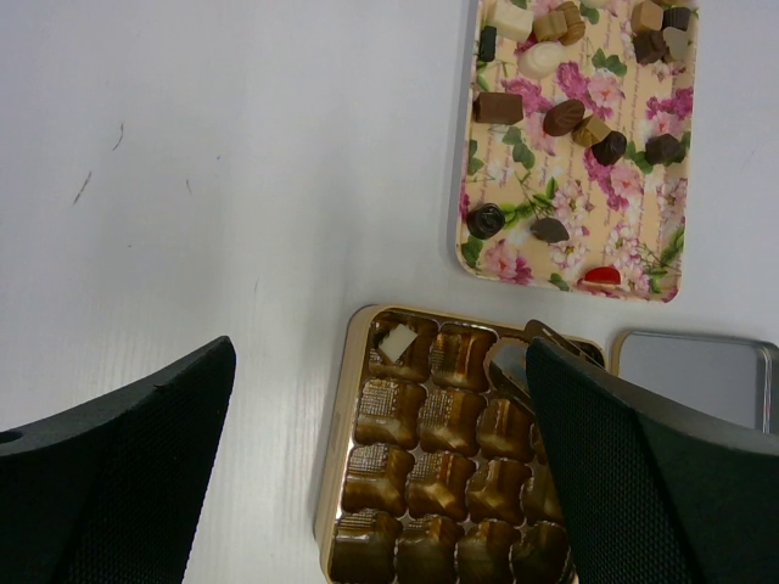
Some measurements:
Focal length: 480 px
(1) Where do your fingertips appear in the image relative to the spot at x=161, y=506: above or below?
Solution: Above.
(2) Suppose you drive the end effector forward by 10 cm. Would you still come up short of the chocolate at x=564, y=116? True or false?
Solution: True.
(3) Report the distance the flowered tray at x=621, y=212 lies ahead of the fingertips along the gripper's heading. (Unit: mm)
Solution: 233
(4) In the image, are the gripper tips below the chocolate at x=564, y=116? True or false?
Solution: True.
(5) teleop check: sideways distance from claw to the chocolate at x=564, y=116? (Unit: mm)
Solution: right by 145
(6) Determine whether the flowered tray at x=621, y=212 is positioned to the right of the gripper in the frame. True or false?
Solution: True.
